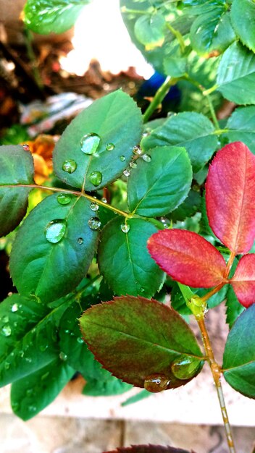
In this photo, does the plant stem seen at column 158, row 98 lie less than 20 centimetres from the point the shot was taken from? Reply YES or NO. NO.
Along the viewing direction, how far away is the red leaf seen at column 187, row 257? 21.4 centimetres.
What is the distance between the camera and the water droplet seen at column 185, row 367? 21.8 centimetres.
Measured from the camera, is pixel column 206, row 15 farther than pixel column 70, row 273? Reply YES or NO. YES.
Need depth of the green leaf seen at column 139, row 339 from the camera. 21.3 centimetres.
